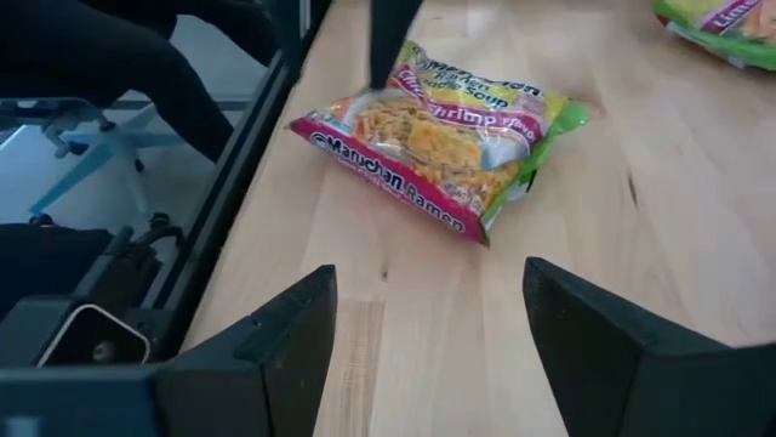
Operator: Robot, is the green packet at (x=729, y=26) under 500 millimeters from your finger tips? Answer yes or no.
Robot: Yes.
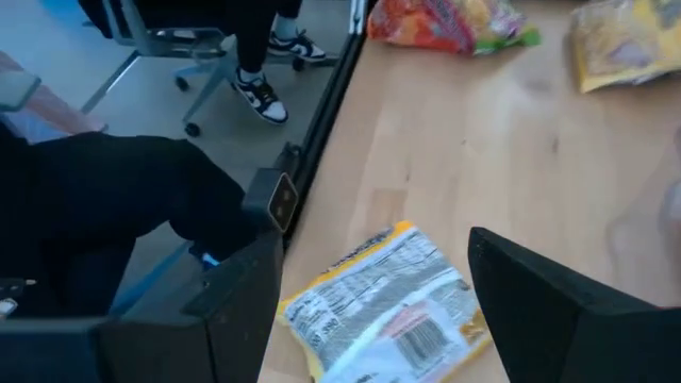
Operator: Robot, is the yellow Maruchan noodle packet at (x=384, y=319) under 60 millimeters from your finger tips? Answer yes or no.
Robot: No.
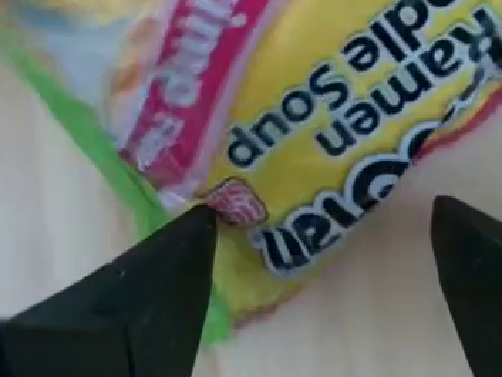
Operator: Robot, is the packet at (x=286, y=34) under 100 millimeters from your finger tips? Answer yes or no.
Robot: Yes.
